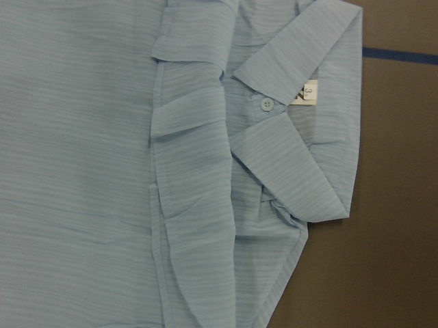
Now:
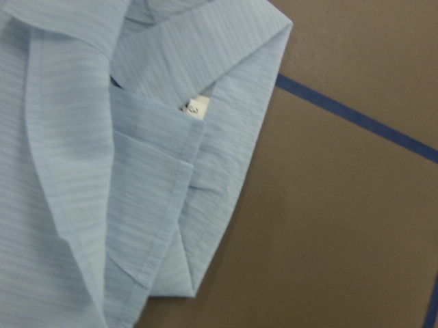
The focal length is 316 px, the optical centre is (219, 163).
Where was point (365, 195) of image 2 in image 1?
out of view
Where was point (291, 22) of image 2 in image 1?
[361, 8]
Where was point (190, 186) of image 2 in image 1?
[322, 143]
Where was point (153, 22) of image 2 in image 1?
[264, 42]
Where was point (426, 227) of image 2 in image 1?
out of view
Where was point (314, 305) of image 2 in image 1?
out of view
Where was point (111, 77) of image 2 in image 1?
[248, 86]
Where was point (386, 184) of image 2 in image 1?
out of view
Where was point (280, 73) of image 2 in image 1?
[364, 46]
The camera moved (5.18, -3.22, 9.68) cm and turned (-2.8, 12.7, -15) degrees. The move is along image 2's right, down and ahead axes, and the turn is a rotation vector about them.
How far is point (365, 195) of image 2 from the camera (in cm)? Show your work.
Match in image 1: out of view, so can't triangulate
Depth ~ 23.5 cm
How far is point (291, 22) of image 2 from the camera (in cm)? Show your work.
Match in image 1: (361, 8)
Lens distortion: small
With the camera's turn undone = (361, 8) rotated by (2.8, -12.7, 15) degrees = (320, 33)
Parallax in x = 320 - 291 = 29 px
Pixels from centre = 320 - 219 = 101 px
Depth = (focal length * move right - pixels from centre * move ahead) / parallax = (316 * 5.18 - 101 * 9.68) / 29 = (1636.88 - 977.68) / 29 = 659.2 / 29 = 22.7 cm
